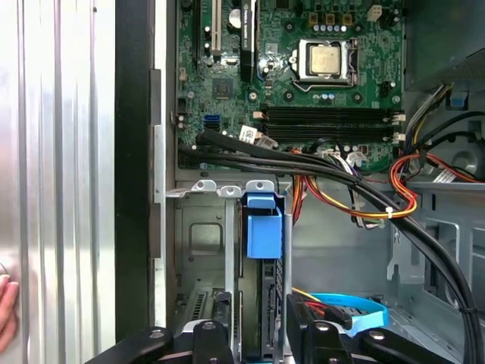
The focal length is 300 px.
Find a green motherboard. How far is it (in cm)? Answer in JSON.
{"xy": [226, 83], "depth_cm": 32.1}
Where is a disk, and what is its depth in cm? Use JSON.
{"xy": [264, 235], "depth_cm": 18.4}
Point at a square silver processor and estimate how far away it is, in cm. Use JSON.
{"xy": [327, 58], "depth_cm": 31.9}
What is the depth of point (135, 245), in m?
0.165
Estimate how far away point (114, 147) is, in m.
0.164
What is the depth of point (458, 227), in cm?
24.4
